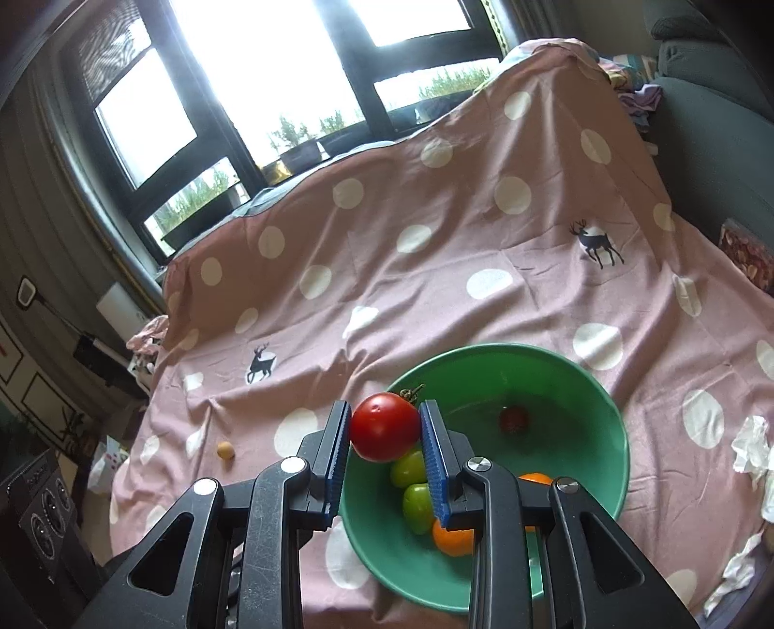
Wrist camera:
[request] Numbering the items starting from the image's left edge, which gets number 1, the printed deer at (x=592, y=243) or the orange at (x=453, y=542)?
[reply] the orange
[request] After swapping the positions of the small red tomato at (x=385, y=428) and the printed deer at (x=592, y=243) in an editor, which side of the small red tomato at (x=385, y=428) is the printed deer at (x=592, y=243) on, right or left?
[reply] left
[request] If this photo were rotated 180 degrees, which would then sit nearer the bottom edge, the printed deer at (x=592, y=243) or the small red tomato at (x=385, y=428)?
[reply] the printed deer
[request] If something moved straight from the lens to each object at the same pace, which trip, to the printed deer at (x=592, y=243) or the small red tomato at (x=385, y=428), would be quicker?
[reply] the small red tomato
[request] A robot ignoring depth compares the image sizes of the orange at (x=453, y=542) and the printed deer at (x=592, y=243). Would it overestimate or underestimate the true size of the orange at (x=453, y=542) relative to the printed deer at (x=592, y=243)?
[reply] overestimate
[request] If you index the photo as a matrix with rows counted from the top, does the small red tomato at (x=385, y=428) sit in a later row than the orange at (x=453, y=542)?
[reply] no
